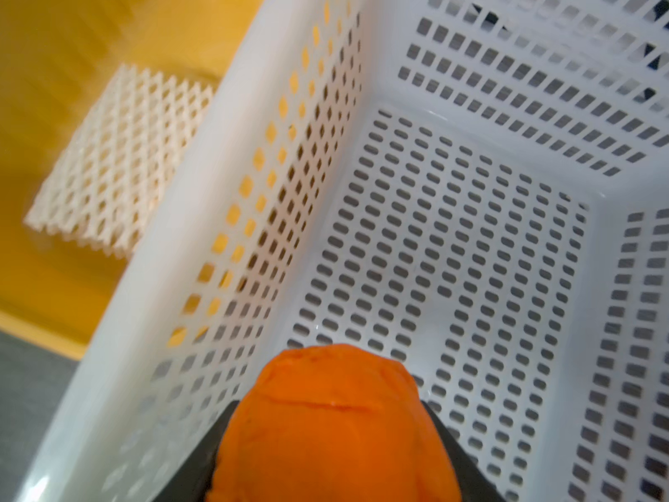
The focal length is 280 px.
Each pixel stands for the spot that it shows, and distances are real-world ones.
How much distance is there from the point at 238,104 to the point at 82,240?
12.2 cm

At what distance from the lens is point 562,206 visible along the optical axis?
0.673ft

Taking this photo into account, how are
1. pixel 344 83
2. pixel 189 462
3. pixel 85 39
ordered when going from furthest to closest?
pixel 85 39 → pixel 344 83 → pixel 189 462

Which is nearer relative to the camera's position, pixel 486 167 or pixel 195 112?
pixel 195 112

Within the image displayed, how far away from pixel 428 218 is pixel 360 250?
53mm

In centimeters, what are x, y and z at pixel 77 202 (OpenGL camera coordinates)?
(-12.9, 2.3, -13.9)

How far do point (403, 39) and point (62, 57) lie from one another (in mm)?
204

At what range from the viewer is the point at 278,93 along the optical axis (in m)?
0.093

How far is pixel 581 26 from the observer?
5.53 inches

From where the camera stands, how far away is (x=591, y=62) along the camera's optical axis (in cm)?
15.0

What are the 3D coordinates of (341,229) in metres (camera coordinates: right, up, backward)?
(0.005, 0.013, -0.192)

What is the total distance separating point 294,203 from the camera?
141mm

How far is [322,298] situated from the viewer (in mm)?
185

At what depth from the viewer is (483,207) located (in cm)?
20.1

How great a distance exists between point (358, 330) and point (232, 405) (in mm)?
108

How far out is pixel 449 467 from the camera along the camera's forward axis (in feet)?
0.201

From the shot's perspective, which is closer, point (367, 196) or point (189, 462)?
point (189, 462)
